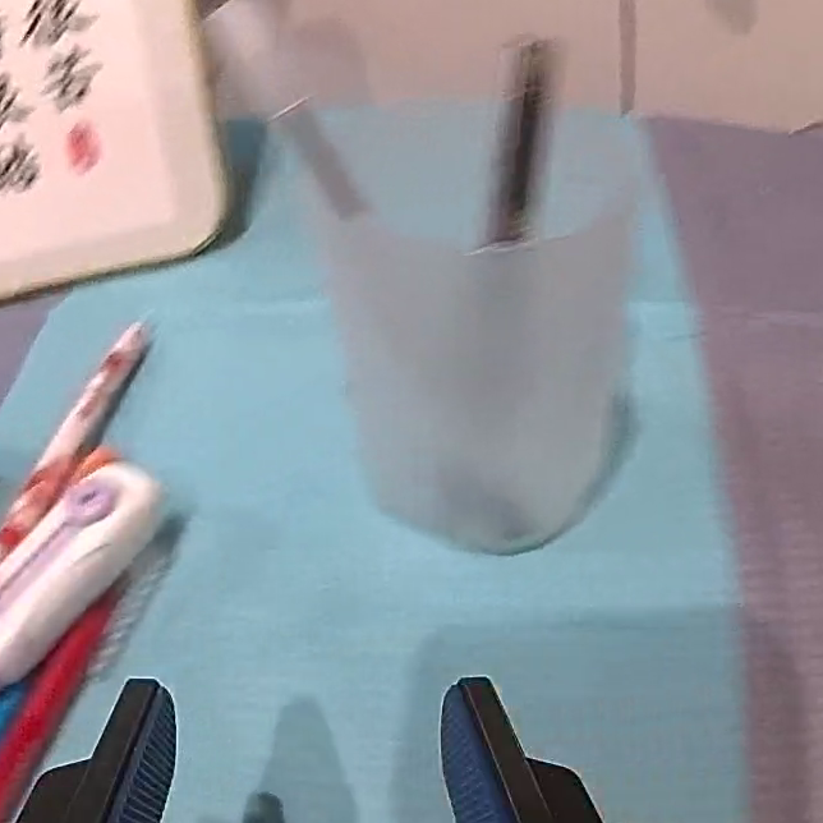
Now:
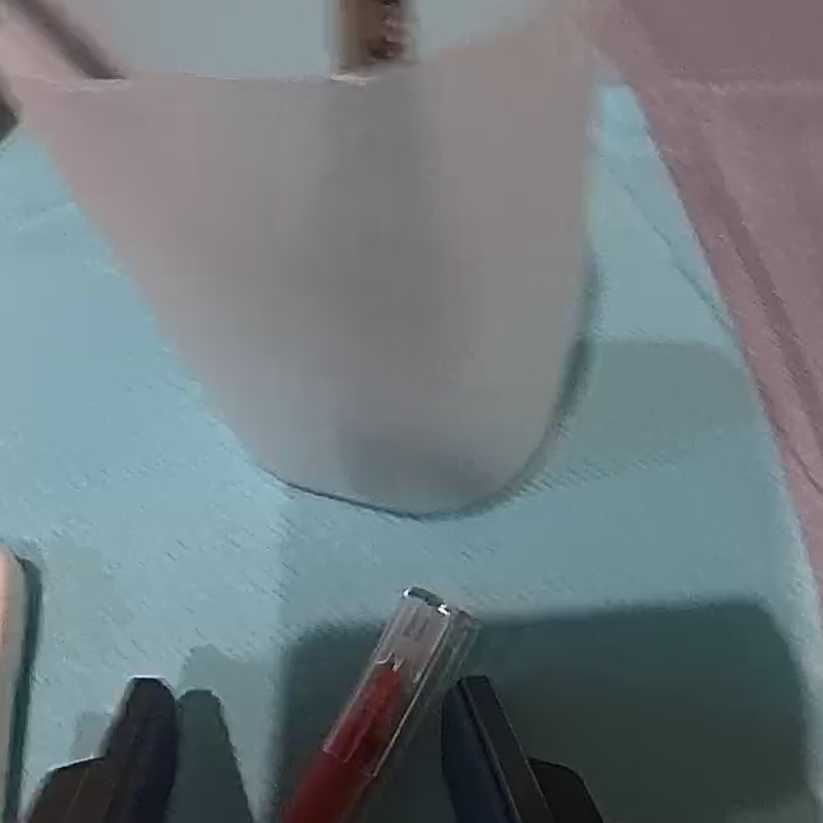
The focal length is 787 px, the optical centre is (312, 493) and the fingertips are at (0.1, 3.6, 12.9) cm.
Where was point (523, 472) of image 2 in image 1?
[550, 540]
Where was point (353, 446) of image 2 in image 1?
[442, 495]
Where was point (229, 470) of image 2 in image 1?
[352, 501]
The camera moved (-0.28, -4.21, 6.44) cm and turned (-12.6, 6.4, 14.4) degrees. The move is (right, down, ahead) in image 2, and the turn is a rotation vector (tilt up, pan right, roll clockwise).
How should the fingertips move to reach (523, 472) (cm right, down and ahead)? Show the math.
In image 1: (550, 540)
Lens distortion: small
Without the rotation = (550, 540) rotated by (12.6, -6.4, -14.4) degrees = (443, 319)
Shift in y = 319 − 472 = -153 px
Pixels from centre = 319 − 493 = -174 px
Depth = (focal length × move down − pixels from centre × move ahead) / shift = (787 × (-4.21) − (-174) × 6.44) / (-153) = (-3313.27 − (-1120.56)) / (-153) = -2192.71 / (-153) = 14.3 cm
Right of the camera = (x − centre x) × depth / focal length = (523 − 312) × 14.3 / 787 = 3.8 cm
Down from the camera = (y − centre y) × depth / focal length = (472 − 493) × 14.3 / 787 = -0.4 cm
From the fingertips = (right, down, depth) − fingertips = (3.8, -0.4, 14.3) − (0.1, 3.6, 12.9) = (3.7, -4.0, 1.4) cm
If I closed now, would that point be between the fingertips? no
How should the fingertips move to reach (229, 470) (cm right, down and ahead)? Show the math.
In image 1: (352, 501)
Lens distortion: small
Without the rotation = (352, 501) rotated by (12.6, -6.4, -14.4) degrees = (243, 328)
Shift in y = 328 − 470 = -142 px
Pixels from centre = 328 − 493 = -165 px
Depth = (focal length × move down − pixels from centre × move ahead) / shift = (787 × (-4.21) − (-165) × 6.44) / (-142) = (-3313.27 − (-1062.6)) / (-142) = -2250.67 / (-142) = 15.8 cm
Right of the camera = (x − centre x) × depth / focal length = (229 − 312) × 15.8 / 787 = -1.7 cm
Down from the camera = (y − centre y) × depth / focal length = (470 − 493) × 15.8 / 787 = -0.5 cm
From the fingertips = (right, down, depth) − fingertips = (-1.7, -0.5, 15.8) − (0.1, 3.6, 12.9) = (-1.8, -4.1, 2.9) cm
If I closed now, would that point be between the fingertips? no
